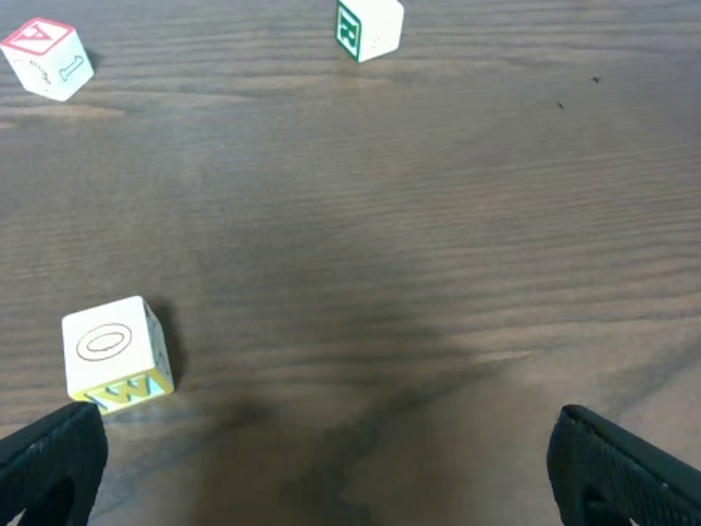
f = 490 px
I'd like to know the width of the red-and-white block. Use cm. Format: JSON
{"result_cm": 4.1}
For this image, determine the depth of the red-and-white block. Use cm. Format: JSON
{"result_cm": 26.2}
